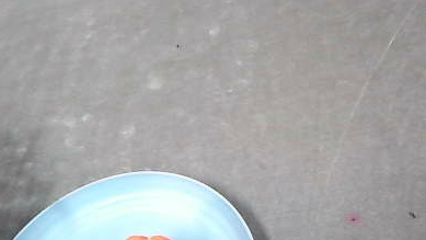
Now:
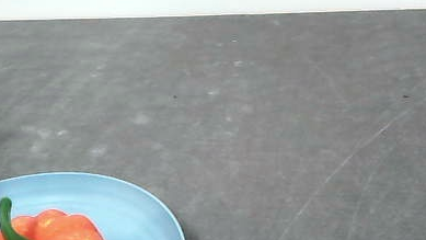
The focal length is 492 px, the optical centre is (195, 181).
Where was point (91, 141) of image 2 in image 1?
[117, 122]
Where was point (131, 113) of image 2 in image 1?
[143, 77]
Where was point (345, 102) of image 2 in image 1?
[348, 14]
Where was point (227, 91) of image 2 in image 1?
[227, 26]
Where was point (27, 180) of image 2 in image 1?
[84, 190]
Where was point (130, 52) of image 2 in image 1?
out of view
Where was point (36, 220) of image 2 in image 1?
out of view
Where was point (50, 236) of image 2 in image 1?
out of view
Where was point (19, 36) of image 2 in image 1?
out of view
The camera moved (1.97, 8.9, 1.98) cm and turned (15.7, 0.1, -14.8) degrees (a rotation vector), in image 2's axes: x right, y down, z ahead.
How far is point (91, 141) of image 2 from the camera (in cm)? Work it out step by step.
In image 1: (117, 122)
Lens distortion: small
With the camera's turn undone = (117, 122) rotated by (-15.7, -0.1, 14.8) degrees = (116, 238)
Shift in y = 238 − 141 = 97 px
Pixels from centre = 238 − 181 = 57 px
Depth = (focal length × move down − pixels from centre × move ahead) ÷ shift = (492 × 8.9 − 57 × 1.98) ÷ 97 = (4378.8 − 112.86) ÷ 97 = 4265.94 ÷ 97 = 44.0 cm
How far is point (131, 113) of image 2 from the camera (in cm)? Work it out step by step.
In image 1: (143, 77)
Lens distortion: small
With the camera's turn undone = (143, 77) rotated by (-15.7, -0.1, 14.8) degrees = (154, 202)
Shift in y = 202 − 113 = 89 px
Pixels from centre = 202 − 181 = 21 px
Depth = (focal length × move down − pixels from centre × move ahead) ÷ shift = (492 × 8.9 − 21 × 1.98) ÷ 89 = (4378.8 − 41.58) ÷ 89 = 4337.22 ÷ 89 = 48.7 cm
